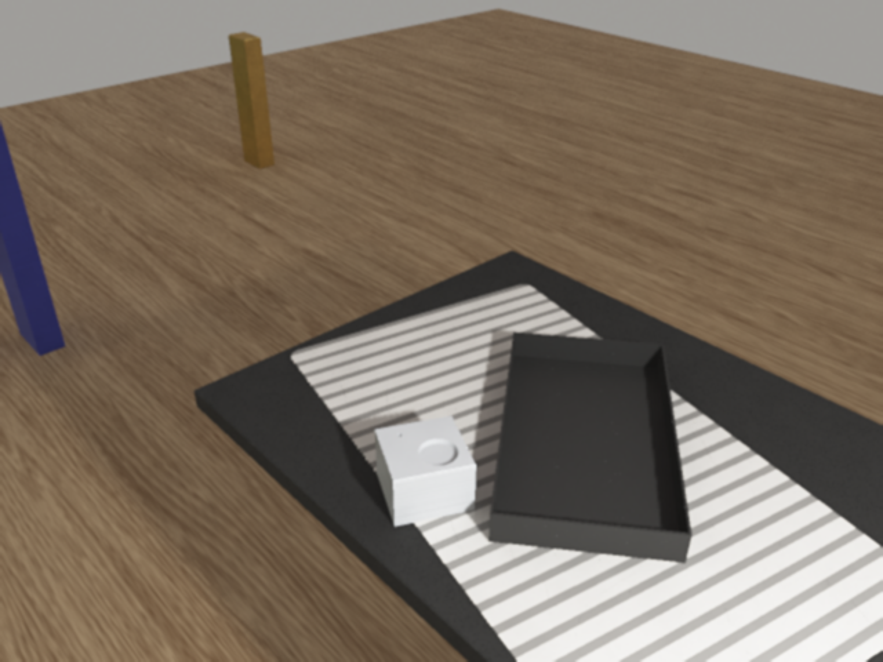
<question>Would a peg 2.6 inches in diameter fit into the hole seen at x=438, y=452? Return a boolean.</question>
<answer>false</answer>
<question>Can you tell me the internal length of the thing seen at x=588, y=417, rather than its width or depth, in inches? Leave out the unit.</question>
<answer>12.3</answer>
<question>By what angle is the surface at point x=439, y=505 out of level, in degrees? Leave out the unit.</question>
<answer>90</answer>
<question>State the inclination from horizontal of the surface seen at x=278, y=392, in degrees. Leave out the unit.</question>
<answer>0</answer>
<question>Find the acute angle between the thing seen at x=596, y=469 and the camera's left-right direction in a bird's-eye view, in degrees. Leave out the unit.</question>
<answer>82</answer>
